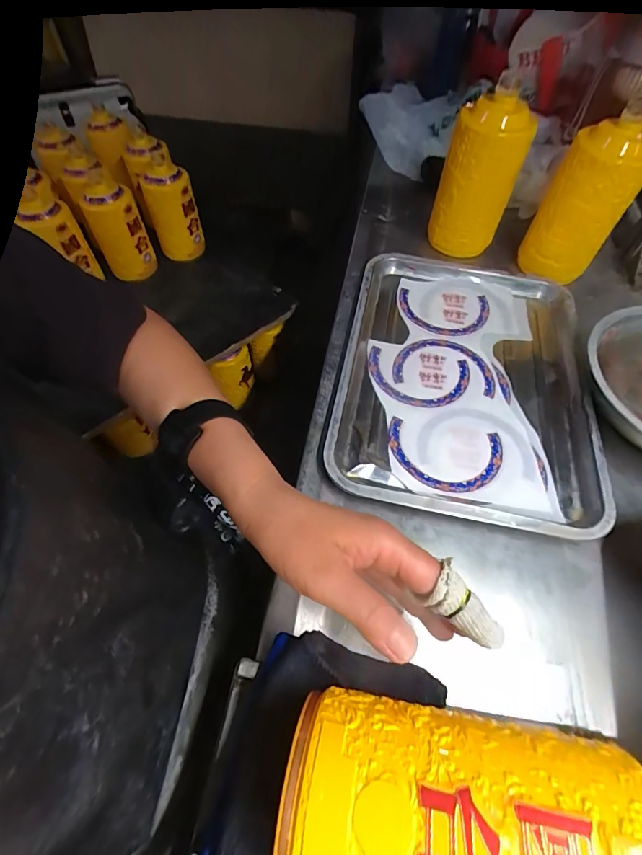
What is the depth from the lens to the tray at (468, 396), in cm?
45.2
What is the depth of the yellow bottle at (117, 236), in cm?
75.8
